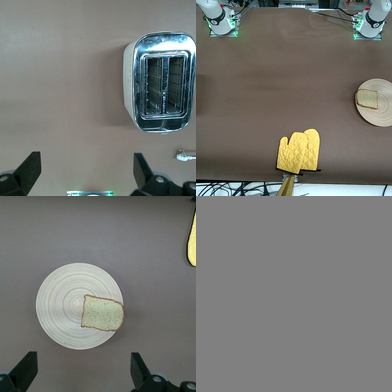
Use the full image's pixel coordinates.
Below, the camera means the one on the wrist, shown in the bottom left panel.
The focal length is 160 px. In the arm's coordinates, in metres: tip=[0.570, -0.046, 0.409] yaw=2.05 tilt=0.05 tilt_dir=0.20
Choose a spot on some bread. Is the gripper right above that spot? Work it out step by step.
Bread: at (102, 314)
Spot straight below the gripper: (93, 299)
Gap right in the image ≈ 0.031 m
Gap up in the image ≈ -0.052 m
Image right, in the arm's axes = (cos(yaw), sin(yaw)) = (cos(2.05), sin(2.05)) = (-0.461, 0.887)
Image up, in the arm's axes = (-sin(yaw), cos(yaw)) = (-0.887, -0.461)
Move = gap right × image right + gap up × image up = 0.031 × (-0.461, 0.887) + (-0.052) × (-0.887, -0.461) = (0.032, 0.051) m
Goal = tip + move = (0.570, -0.046) + (0.032, 0.051) = (0.602, 0.005) m
Length of the move = √(0.032² + 0.051²) = 0.060 m
Lined up (within 0.02 m)? 0.060 ≥ 0.02, so no
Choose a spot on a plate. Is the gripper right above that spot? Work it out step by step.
Plate: at (61, 306)
Spot straight below the gripper: (93, 299)
Gap right in the image ≈ -0.116 m
Gap up in the image ≈ -0.029 m
Image right, in the arm's axes = (cos(yaw), sin(yaw)) = (cos(2.05), sin(2.05)) = (-0.461, 0.887)
Image up, in the arm's axes = (-sin(yaw), cos(yaw)) = (-0.887, -0.461)
Move = gap right × image right + gap up × image up = -0.116 × (-0.461, 0.887) + (-0.029) × (-0.887, -0.461) = (0.079, -0.090) m
Goal = tip + move = (0.570, -0.046) + (0.079, -0.090) = (0.649, -0.136) m
Length of the move = √(0.079² + (-0.090)²) = 0.120 m
Lined up (within 0.02 m)? 0.120 ≥ 0.02, so no
